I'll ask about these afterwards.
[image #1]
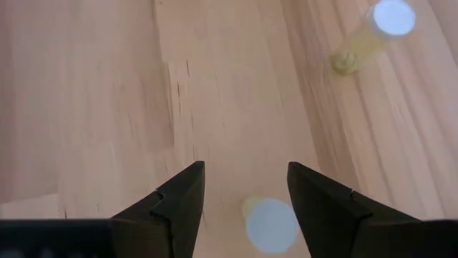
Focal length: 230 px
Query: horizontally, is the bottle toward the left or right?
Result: Right.
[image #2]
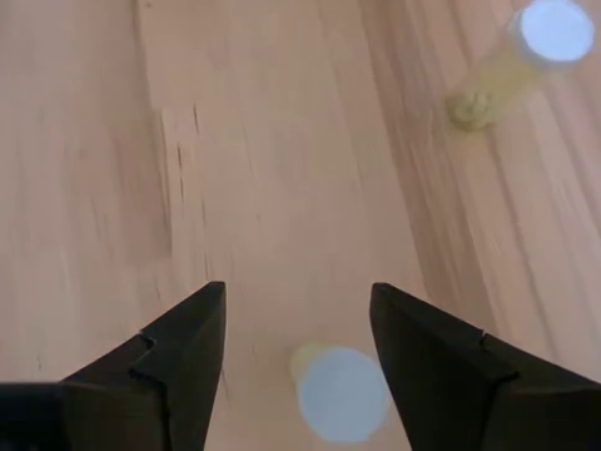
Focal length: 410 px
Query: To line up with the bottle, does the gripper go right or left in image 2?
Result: Right.
